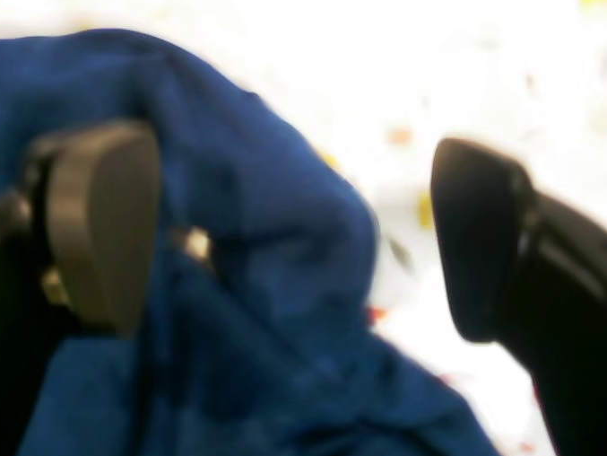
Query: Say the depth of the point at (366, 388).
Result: 16.2 cm
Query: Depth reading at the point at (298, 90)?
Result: 15.9 cm
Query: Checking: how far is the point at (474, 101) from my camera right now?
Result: 14.9 cm
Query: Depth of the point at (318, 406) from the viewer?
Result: 15.8 cm
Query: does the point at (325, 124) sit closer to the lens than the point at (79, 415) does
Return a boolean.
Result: true
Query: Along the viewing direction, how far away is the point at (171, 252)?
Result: 16.5 cm
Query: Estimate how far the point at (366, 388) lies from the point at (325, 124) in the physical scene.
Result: 8.6 cm
